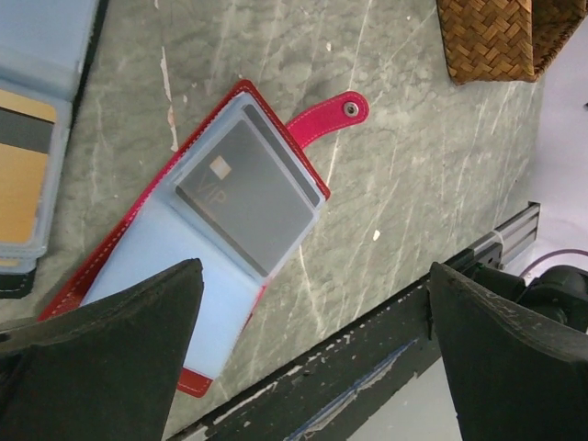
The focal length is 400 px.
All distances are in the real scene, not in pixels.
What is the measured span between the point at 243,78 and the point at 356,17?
107 mm

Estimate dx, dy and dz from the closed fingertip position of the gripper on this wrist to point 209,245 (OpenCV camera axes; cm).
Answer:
(-5.3, -0.5, 7.3)

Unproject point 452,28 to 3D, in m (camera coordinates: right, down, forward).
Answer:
(0.140, -0.170, 0.339)

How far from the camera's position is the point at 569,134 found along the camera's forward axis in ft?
1.978

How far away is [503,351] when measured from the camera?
0.265 feet

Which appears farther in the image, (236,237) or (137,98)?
(236,237)

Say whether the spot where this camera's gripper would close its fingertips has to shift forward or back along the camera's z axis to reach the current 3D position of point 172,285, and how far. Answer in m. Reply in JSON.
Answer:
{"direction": "back", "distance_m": 0.025}

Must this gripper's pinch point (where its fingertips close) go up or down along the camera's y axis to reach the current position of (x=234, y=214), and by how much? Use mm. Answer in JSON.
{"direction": "up", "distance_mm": 22}

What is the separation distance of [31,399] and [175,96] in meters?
0.165

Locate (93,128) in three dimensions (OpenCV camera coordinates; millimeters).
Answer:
(-88, -41, 183)

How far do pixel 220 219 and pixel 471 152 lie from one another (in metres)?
0.341

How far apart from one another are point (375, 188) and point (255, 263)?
0.136 meters

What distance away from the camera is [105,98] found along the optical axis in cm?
18.4

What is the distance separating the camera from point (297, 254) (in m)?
0.285

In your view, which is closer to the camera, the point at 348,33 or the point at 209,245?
the point at 209,245

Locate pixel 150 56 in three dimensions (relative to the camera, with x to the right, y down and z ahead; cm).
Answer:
(-6.7, -7.7, 19.2)

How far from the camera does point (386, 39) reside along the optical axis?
0.302 m

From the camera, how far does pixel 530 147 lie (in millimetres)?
582

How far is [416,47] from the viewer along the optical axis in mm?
330

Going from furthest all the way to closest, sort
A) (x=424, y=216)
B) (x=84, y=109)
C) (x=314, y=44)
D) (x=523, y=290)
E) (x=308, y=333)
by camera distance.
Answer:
(x=523, y=290) > (x=424, y=216) > (x=308, y=333) > (x=314, y=44) > (x=84, y=109)

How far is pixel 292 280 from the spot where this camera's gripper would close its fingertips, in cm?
14.1

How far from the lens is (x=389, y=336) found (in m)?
0.398

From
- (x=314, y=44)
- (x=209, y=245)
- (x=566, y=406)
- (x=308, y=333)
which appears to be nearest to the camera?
(x=566, y=406)

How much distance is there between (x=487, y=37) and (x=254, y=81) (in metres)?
0.221

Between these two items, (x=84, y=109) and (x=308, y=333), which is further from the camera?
(x=308, y=333)

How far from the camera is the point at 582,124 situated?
23.03 inches

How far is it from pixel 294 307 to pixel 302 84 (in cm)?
15.7
